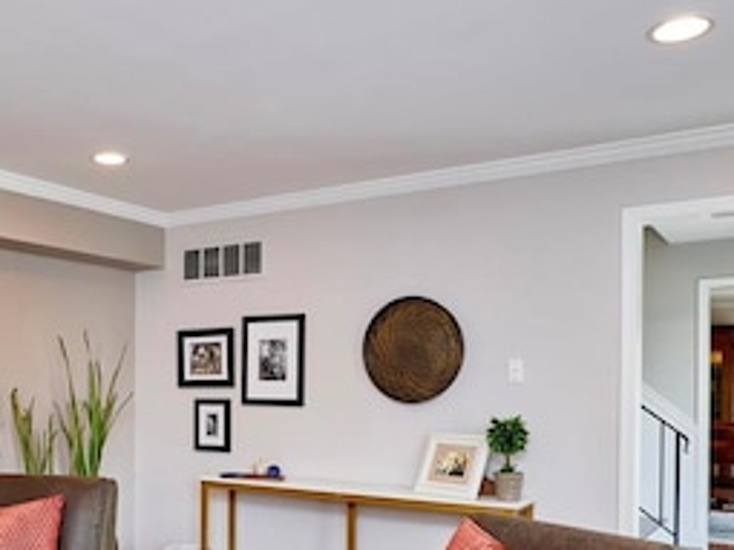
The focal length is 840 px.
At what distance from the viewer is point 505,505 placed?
393 cm

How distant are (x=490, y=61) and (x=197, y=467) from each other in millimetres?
3084

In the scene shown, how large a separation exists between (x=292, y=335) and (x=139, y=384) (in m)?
1.18

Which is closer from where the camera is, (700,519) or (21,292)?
(21,292)

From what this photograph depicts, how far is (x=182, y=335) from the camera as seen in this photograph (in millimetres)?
5126

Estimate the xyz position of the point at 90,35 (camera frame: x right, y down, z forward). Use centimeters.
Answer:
(-86, -73, 261)

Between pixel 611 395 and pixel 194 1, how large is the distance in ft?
8.33

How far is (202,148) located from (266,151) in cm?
29

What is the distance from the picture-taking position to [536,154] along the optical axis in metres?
4.15

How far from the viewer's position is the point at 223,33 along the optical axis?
2.66 meters

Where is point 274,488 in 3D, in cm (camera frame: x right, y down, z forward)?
(-49, 112, 431)

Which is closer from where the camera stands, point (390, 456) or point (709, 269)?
point (390, 456)

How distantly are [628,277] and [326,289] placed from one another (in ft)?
5.05

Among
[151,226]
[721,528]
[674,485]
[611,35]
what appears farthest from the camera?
[721,528]

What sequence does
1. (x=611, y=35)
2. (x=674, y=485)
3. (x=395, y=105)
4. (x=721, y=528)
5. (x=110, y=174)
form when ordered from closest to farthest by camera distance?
(x=611, y=35), (x=395, y=105), (x=110, y=174), (x=674, y=485), (x=721, y=528)

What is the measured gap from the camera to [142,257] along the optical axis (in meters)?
5.03

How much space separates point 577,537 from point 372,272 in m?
2.63

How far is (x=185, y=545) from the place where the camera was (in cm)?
484

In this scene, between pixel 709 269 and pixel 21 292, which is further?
pixel 709 269

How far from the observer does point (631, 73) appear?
10.4 feet

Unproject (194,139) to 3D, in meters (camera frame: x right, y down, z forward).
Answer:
(-0.77, -0.58, 3.72)

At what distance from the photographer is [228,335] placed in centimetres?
497

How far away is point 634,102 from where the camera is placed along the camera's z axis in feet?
11.4
